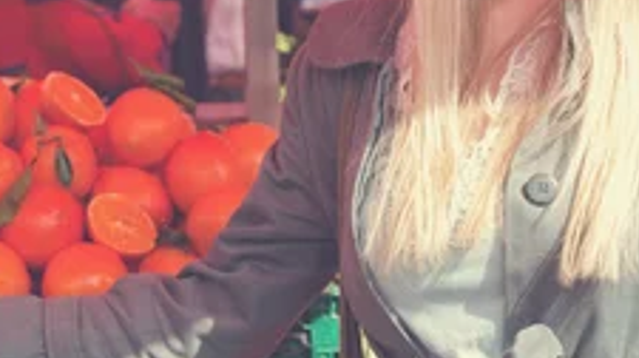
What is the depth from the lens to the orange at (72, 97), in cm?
316.4
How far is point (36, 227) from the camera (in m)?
2.893
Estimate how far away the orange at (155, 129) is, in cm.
309.8
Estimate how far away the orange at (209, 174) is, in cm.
301.8
